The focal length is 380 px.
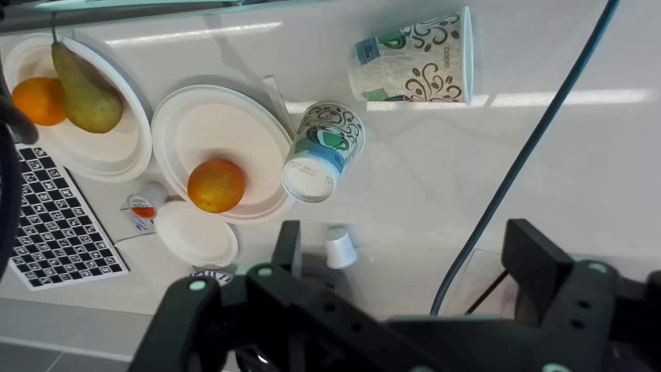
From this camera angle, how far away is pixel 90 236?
717 millimetres

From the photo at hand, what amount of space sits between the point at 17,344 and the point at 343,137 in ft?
2.799

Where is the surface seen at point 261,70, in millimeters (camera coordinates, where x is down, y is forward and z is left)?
(-146, 469, 88)

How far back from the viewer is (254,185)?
1.889ft

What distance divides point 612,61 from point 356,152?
27.7cm

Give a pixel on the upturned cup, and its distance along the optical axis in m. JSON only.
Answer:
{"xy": [328, 148], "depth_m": 0.409}

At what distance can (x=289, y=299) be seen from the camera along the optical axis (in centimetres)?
9.6

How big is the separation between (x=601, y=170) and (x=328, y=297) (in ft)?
1.568

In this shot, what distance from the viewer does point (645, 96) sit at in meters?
0.393

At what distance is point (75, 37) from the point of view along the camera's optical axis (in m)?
0.494

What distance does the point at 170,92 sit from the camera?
0.520 metres

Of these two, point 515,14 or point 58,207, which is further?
point 58,207

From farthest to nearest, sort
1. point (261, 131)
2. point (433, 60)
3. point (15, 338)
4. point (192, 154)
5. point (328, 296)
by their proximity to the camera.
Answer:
1. point (15, 338)
2. point (192, 154)
3. point (261, 131)
4. point (433, 60)
5. point (328, 296)

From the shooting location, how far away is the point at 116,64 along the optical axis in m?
0.509

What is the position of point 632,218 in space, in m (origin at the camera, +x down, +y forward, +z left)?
(0.037, 0.474, -0.374)

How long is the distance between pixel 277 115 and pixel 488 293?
0.426m

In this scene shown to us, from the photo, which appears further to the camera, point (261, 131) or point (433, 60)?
point (261, 131)

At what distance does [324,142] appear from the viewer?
16.18 inches
